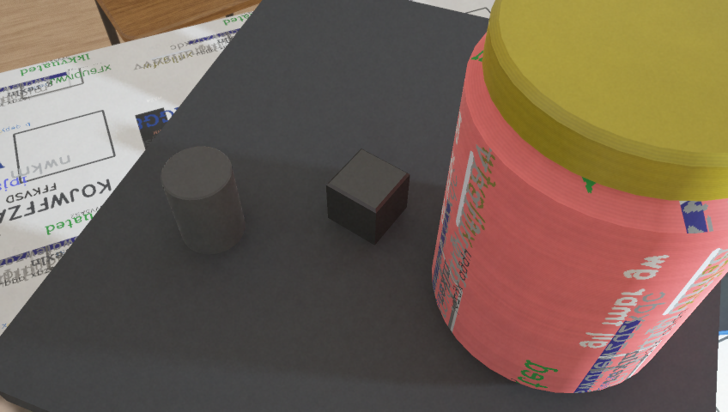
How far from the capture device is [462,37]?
33.5 centimetres

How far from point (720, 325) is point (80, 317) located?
697mm

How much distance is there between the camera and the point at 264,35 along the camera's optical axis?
334 mm

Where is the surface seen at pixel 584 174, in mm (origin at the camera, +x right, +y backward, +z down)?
(48, -139, -7)

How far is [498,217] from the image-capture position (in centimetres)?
16.5

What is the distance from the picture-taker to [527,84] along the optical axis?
140 millimetres

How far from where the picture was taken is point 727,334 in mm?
713

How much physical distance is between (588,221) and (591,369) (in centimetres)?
7.4

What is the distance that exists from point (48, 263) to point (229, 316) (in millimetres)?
621

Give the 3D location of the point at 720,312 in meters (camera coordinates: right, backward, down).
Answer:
(0.400, -0.723, 0.120)

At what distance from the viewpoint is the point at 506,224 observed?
164mm

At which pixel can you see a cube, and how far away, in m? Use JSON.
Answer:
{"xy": [367, 196], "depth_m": 0.241}

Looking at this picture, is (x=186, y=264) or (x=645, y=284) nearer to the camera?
(x=645, y=284)

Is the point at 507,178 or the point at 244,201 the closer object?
the point at 507,178

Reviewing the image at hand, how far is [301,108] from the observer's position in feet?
0.99

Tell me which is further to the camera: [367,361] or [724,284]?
[724,284]

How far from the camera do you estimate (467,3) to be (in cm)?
108.2

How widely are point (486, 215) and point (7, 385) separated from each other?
6.77 inches
